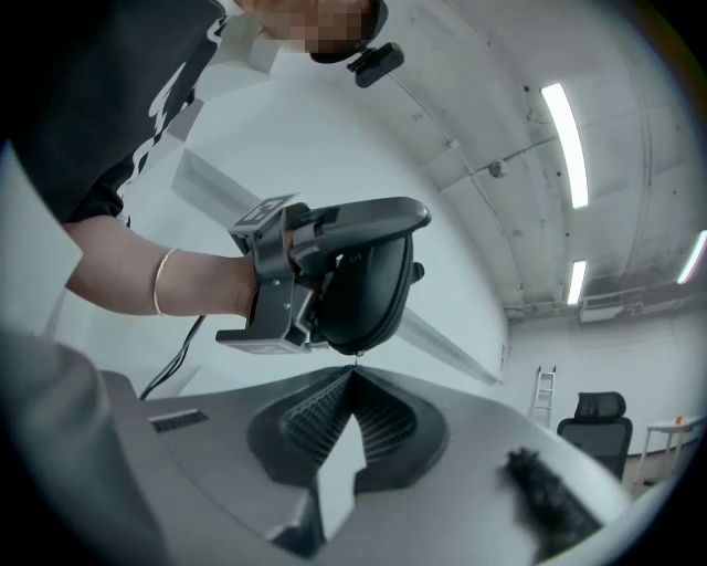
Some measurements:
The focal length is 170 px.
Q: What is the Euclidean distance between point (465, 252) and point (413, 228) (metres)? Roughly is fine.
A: About 2.22 m
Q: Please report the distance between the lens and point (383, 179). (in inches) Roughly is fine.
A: About 45 in
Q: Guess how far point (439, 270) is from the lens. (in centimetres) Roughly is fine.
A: About 137 cm
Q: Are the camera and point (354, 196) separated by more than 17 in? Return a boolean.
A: True
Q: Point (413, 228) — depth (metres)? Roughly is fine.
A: About 0.12 m
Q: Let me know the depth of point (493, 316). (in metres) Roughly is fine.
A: About 2.35 m
